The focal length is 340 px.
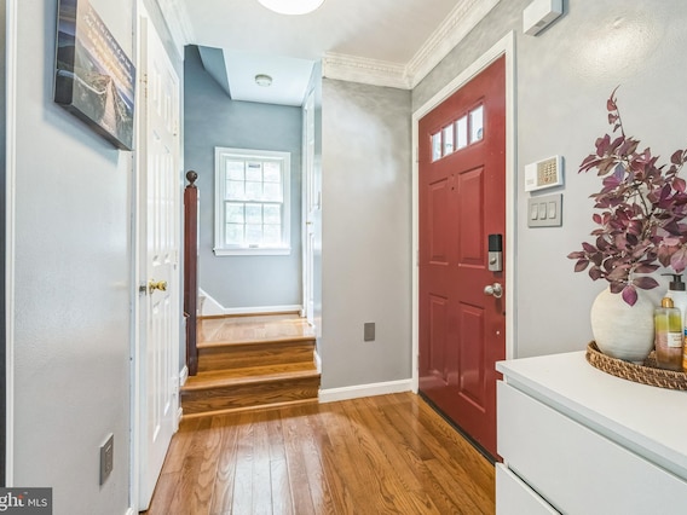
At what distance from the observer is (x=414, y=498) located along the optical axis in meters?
1.53

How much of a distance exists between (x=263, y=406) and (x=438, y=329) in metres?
1.33

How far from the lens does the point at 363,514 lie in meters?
1.45

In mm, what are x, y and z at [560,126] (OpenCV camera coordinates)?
(885, -534, 1371)

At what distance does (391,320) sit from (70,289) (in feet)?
6.69

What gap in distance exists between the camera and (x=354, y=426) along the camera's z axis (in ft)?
7.09

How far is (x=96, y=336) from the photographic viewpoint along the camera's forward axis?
111 centimetres

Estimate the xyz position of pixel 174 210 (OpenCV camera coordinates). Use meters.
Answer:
(-1.01, -0.28, 2.11)

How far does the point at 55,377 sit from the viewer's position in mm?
877

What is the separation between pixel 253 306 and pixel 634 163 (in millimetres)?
3729

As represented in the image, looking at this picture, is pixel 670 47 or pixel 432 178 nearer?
pixel 670 47

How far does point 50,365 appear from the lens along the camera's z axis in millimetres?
859

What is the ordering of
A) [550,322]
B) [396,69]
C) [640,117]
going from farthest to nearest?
[396,69] > [550,322] > [640,117]

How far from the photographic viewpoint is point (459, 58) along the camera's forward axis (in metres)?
2.03

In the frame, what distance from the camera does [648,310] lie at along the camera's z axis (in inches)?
34.1

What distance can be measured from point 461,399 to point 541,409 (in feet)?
4.32

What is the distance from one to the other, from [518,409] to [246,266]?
11.7ft

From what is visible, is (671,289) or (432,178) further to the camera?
(432,178)

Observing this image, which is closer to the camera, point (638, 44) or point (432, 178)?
point (638, 44)

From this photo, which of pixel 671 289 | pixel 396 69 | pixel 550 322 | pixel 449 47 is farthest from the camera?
pixel 396 69

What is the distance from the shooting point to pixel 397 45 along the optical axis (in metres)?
2.29

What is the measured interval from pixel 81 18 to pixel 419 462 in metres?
2.17

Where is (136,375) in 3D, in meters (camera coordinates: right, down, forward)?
(-0.83, 0.47, 1.41)
